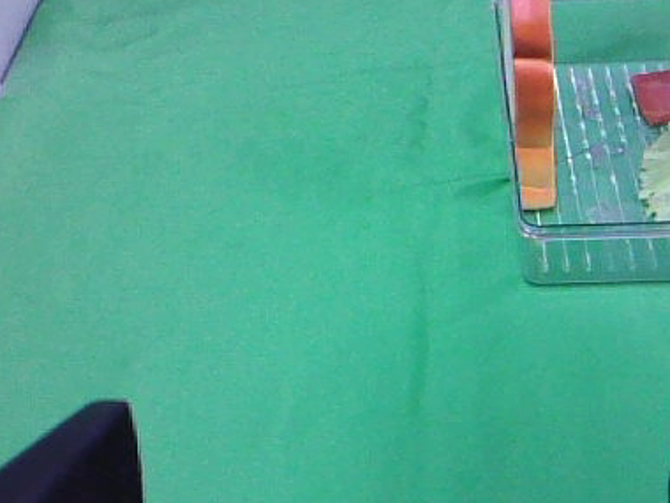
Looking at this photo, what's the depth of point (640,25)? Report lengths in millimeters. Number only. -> 520
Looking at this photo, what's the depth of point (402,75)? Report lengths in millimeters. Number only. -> 550
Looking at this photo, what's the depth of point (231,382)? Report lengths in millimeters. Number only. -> 421
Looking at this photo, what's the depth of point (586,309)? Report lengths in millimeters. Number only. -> 424
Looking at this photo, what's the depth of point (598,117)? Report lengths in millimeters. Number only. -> 507
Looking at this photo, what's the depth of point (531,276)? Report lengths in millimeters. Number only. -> 435
